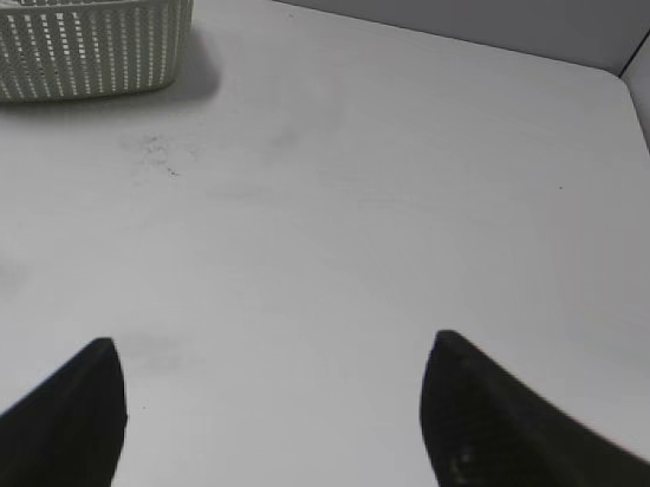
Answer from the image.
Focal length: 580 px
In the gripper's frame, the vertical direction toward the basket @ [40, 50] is up.
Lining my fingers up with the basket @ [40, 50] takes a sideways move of 17.1 centimetres left.
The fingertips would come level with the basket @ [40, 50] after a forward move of 37.1 centimetres.
